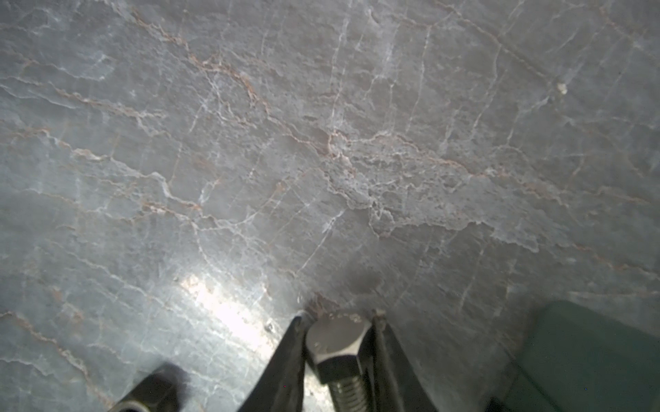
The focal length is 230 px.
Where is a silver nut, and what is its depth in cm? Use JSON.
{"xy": [338, 342], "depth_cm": 8.3}
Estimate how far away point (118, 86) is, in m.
0.099
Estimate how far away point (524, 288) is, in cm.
9.2
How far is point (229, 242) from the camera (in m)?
0.097
